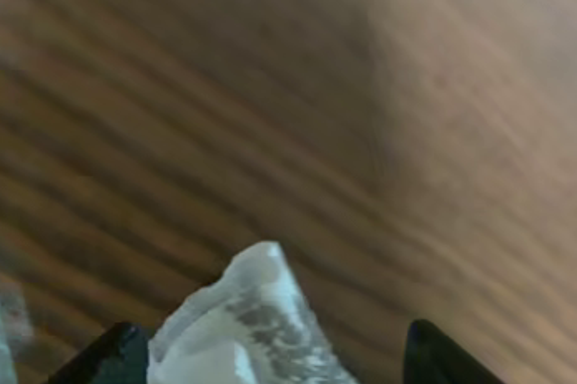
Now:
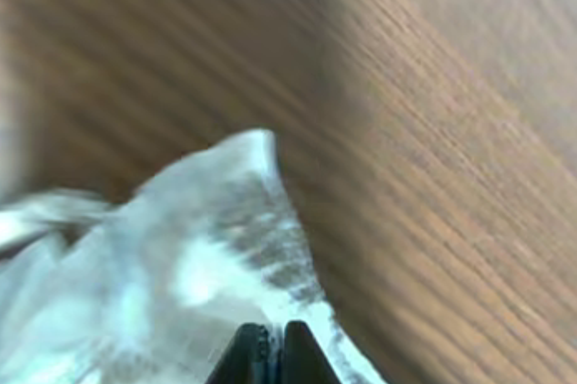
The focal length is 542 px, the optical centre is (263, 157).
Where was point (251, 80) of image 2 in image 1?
[307, 177]
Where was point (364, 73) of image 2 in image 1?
[449, 150]
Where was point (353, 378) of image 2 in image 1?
out of view
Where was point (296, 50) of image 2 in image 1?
[363, 130]
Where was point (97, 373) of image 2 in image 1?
out of view
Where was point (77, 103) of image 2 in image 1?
[73, 238]
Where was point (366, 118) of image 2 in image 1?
[453, 207]
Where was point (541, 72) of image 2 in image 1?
out of view
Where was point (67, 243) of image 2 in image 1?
out of view
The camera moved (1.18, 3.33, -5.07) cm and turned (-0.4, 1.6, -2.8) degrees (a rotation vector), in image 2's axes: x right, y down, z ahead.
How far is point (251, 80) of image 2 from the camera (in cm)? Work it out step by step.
Same point in image 1: (307, 177)
Lens distortion: small
Corrected for the turn = (307, 177) rotated by (0.4, -1.6, 2.8) degrees = (291, 175)
Disparity in y = 175 - 80 = 95 px
Pixels from centre = 175 - 157 = 18 px
Depth = (focal length · move down - pixels from centre · move ahead) / disparity = (542 · 3.33 - 18 · (-5.07)) / 95 = (1804.86 - (-91.26)) / 95 = 1896.12 / 95 = 20.0 cm
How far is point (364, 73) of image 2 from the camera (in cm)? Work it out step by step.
Same point in image 1: (449, 150)
Lens distortion: small
Corrected for the turn = (449, 150) rotated by (0.4, -1.6, 2.8) degrees = (432, 155)
Disparity in y = 155 - 73 = 82 px
Pixels from centre = 155 - 157 = -2 px
Depth = (focal length · move down - pixels from centre · move ahead) / disparity = (542 · 3.33 - (-2) · (-5.07)) / 82 = (1804.86 - 10.14) / 82 = 1794.72 / 82 = 21.9 cm
